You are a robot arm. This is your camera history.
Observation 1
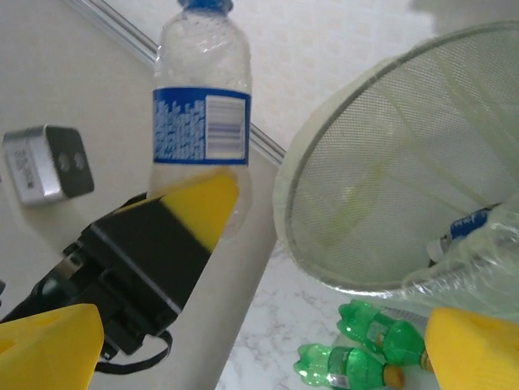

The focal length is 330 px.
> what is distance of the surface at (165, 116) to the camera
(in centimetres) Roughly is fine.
18
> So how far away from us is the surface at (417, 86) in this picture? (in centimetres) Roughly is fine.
36
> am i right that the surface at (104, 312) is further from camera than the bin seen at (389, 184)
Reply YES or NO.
NO
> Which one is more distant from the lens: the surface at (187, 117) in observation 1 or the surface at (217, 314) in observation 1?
surface at (217, 314) in observation 1
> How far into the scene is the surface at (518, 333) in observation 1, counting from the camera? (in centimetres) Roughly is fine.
7
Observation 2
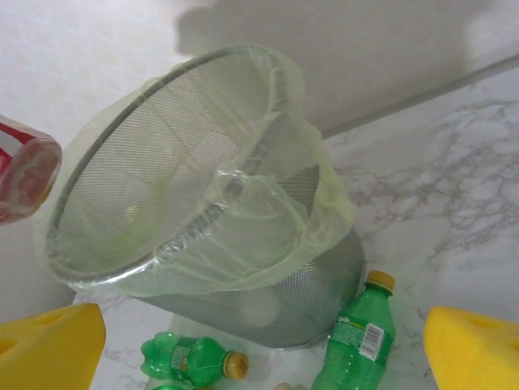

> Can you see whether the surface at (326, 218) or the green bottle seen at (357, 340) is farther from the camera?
green bottle seen at (357, 340)
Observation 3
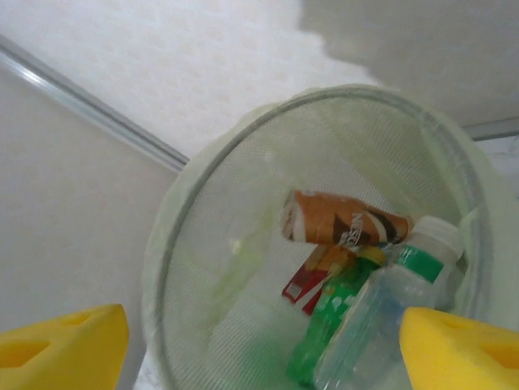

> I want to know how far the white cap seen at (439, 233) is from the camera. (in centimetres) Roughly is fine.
26
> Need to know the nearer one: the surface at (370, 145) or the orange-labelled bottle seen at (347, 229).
surface at (370, 145)
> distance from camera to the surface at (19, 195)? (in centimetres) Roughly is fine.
62
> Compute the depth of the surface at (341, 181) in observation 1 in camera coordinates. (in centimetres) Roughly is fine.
41
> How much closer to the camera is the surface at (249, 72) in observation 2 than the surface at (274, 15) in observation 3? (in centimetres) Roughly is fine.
5
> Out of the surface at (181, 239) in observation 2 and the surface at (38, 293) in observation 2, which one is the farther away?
surface at (38, 293) in observation 2
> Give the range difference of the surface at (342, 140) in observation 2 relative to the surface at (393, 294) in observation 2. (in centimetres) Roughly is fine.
19
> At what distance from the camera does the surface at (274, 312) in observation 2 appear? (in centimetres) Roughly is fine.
32
